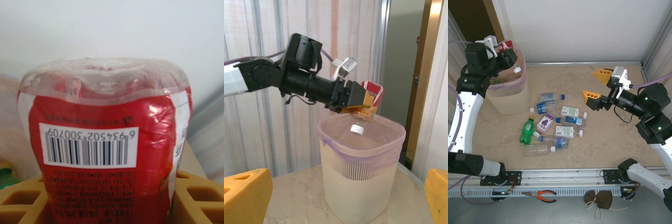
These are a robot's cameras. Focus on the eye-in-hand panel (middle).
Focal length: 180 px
Query: Relative to the gripper, how far over to the left or right is the bottle at (357, 129)? No need to be exact.
Result: Right by 21 mm.
Query: how far in front of the tool tip is the bottle at (357, 129), along the approach
No need to be exact.
Result: 305 mm.
